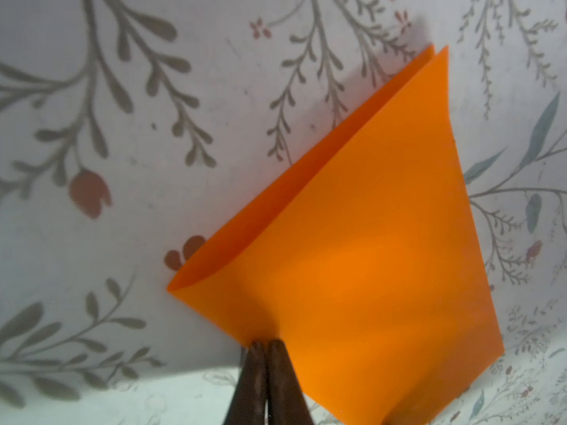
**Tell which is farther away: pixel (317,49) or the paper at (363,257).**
The paper at (363,257).

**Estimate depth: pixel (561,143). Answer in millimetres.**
Its depth is about 121mm.

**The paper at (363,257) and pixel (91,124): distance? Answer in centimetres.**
I get 8.8cm.

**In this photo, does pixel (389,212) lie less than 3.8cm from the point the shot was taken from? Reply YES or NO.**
NO

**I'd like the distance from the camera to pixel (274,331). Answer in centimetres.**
It's roughly 9.4cm from the lens.

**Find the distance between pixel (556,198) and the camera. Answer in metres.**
Depth: 0.137m.

